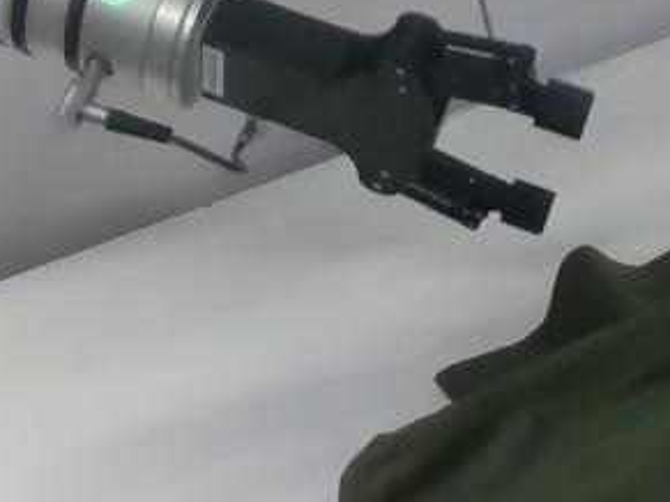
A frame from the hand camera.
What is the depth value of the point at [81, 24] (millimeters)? It's 508 mm away.
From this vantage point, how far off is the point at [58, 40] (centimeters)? Close to 51.2 cm.
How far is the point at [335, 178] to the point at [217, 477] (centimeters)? Looks like 30.8 cm.
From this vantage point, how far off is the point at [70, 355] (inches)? Roughly 26.9 in from the viewpoint.
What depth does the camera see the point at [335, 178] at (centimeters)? The point at [335, 178] sits about 81.3 cm away.
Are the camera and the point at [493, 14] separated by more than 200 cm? no
